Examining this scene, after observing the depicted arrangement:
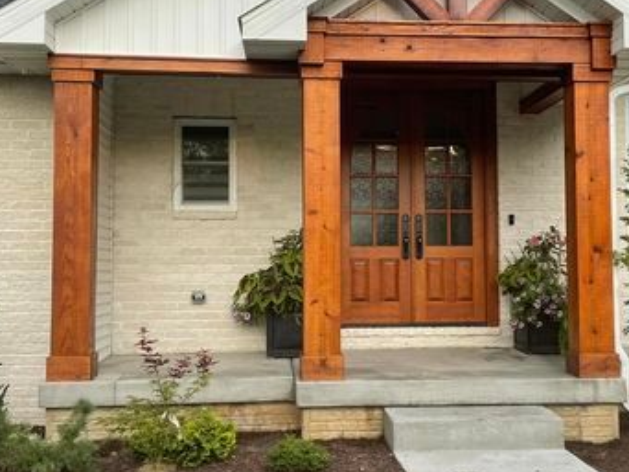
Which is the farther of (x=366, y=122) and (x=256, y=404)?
(x=366, y=122)

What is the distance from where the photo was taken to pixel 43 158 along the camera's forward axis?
22.9 ft

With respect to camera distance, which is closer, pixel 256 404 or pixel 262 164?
pixel 256 404

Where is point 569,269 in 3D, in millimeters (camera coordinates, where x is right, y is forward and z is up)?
(1986, 5709, -258)

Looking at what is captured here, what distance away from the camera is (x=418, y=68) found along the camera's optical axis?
19.5 ft

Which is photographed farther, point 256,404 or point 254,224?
point 254,224

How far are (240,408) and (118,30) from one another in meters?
3.09

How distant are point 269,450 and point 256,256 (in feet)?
8.09

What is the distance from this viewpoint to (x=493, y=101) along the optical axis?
293 inches

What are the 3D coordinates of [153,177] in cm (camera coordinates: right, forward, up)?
(-155, 733, 57)

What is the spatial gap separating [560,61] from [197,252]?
3778 millimetres

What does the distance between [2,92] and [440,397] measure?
4.73 m

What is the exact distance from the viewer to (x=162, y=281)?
23.9 ft

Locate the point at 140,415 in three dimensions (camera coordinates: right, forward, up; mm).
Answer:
(-1153, 5099, -1200)

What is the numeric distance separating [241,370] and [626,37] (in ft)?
13.1

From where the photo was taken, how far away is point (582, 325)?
18.2 feet

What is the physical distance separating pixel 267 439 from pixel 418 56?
311cm

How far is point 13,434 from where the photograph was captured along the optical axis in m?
5.22

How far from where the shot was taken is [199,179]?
7.43 m

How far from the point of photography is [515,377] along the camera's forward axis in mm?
5642

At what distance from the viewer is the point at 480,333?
7358mm
